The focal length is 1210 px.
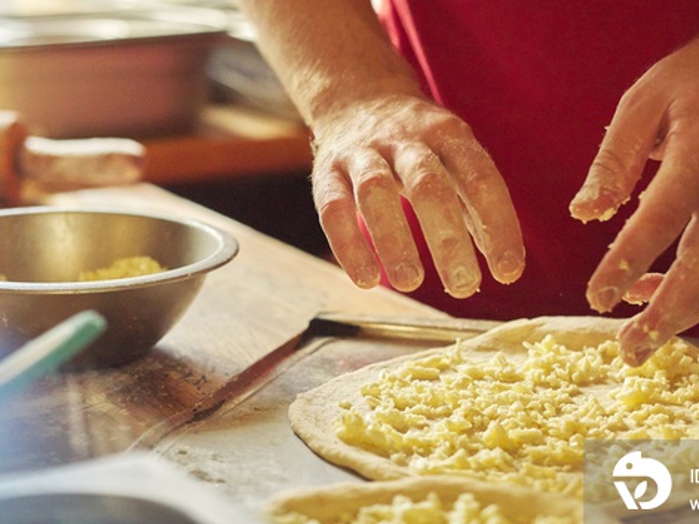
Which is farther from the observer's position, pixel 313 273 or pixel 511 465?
pixel 313 273

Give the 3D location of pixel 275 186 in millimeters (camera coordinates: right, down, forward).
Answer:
(-195, -199, 3182)

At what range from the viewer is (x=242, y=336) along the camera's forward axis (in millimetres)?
1593

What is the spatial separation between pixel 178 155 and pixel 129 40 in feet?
0.99

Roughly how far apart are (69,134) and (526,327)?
1.64 m

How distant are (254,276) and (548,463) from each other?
804 mm

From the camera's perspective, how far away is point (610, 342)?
4.89 feet

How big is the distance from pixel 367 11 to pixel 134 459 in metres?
1.08

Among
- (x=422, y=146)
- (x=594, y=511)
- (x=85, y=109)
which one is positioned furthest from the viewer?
(x=85, y=109)

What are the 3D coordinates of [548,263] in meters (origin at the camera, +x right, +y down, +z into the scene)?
(0.29, 0.00, 1.77)

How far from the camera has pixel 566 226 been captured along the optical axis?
1745 mm

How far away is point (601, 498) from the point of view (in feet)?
3.57

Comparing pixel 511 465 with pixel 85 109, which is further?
pixel 85 109

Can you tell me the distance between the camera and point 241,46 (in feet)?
10.5

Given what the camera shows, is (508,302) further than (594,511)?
Yes

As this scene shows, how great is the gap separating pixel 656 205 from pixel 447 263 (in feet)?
0.72

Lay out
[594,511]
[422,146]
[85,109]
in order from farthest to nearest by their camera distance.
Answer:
[85,109], [422,146], [594,511]

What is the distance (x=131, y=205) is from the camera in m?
2.27

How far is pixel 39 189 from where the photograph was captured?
7.36 feet

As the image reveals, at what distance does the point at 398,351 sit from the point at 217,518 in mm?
825

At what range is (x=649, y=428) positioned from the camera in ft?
4.08

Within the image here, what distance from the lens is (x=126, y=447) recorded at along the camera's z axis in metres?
1.21

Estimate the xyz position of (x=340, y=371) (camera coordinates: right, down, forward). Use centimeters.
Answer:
(-1, 13, 145)
